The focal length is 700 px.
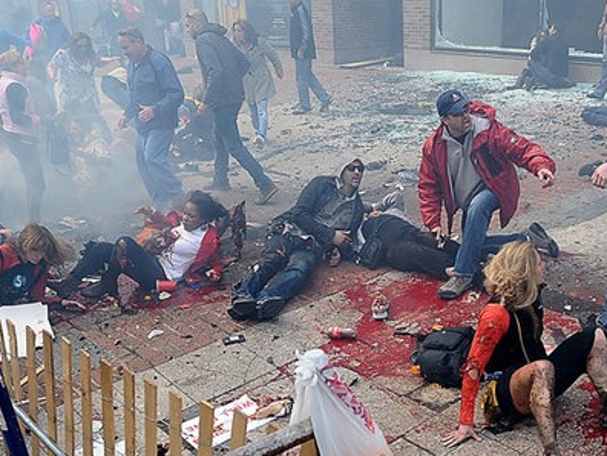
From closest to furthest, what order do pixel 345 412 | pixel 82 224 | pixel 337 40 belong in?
pixel 345 412 → pixel 82 224 → pixel 337 40

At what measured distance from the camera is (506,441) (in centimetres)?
410

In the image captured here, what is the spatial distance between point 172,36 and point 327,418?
2140 centimetres

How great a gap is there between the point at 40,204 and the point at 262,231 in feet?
9.75

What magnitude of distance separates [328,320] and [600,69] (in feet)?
33.5

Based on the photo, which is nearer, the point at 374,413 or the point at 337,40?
the point at 374,413

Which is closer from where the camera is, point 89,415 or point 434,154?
point 89,415

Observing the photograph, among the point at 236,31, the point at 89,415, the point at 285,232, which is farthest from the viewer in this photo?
the point at 236,31

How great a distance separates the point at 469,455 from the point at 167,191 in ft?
18.2

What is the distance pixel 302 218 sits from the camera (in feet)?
21.8

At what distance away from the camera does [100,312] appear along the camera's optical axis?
6.06 m

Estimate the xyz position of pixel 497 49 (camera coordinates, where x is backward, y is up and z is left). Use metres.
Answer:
(-15.25, 3.77, -4.08)

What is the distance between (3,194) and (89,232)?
2.03 meters

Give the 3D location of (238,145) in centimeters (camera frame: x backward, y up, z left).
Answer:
(-893, 106, 84)

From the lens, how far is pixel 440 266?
6208 mm

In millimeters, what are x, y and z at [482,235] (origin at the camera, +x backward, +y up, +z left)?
(-5875, -61, -1443)

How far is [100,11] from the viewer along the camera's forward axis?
83.1ft

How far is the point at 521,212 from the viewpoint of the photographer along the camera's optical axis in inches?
309

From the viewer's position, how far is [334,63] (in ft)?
58.5

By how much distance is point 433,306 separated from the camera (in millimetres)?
5804

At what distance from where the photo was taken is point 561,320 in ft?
18.1

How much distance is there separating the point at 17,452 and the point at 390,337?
3487 mm

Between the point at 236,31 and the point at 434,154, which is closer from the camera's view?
the point at 434,154
